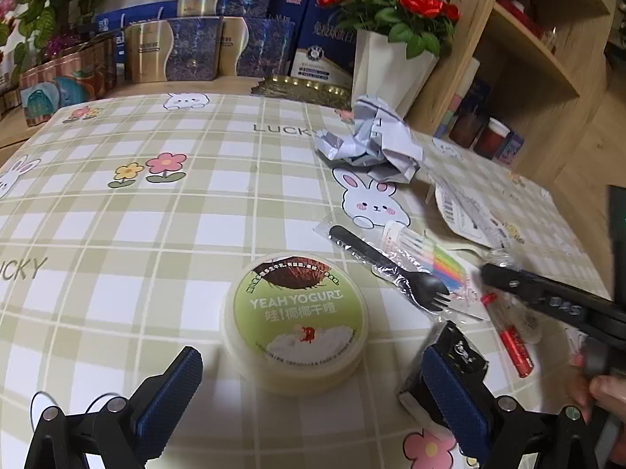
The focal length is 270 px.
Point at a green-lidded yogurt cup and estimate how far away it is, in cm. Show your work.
Pixel: (294, 320)
Edge pixels: (222, 335), (366, 311)
Size in pixels = √((366 - 222)² + (335 - 311)²) = 146 px
True size ≈ 8.1 cm
Depth = focal length · true size / size in pixels = 270 · 8.1 / 146 = 15.0 cm
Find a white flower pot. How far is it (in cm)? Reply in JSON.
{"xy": [383, 66], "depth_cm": 39.9}
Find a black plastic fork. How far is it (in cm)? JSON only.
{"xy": [387, 262], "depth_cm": 20.0}
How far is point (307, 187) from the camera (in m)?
0.245
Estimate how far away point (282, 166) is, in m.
0.258
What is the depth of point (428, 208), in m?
0.277
